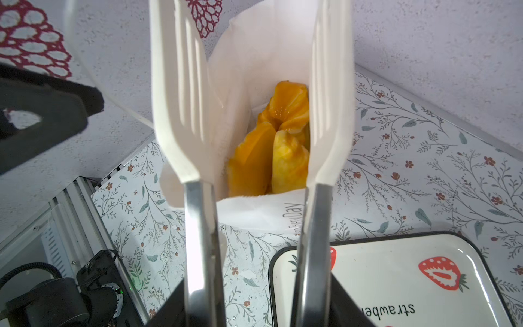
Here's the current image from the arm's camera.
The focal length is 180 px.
[request] Looking at this frame, how far are the fingertips from the strawberry-print tray near (418,279)? Roughly is fine.
[reply] 37 cm.
